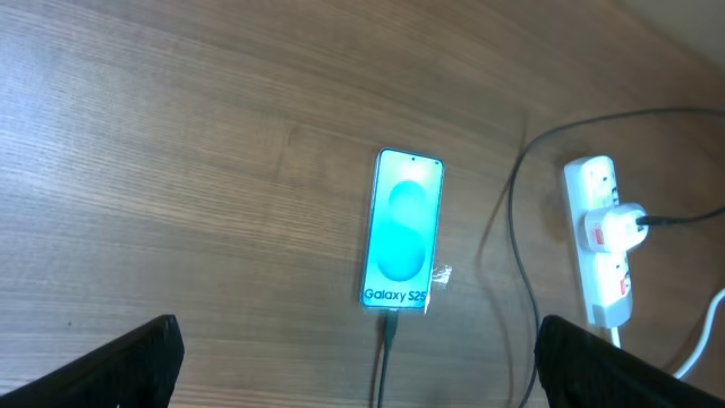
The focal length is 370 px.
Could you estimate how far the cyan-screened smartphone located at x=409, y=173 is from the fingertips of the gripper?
Distance is 26.3 cm.
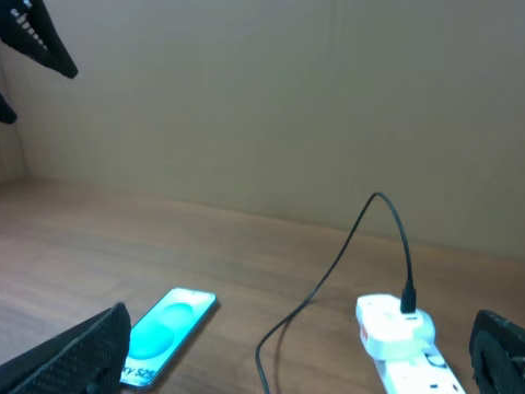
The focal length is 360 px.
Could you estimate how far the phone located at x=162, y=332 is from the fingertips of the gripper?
Distance is 35.7 cm.
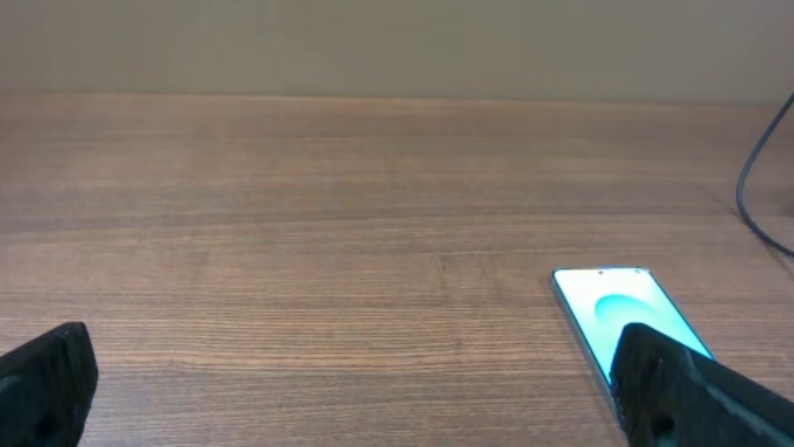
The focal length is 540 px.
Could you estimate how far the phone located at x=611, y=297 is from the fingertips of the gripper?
Distance is 30.4 cm.
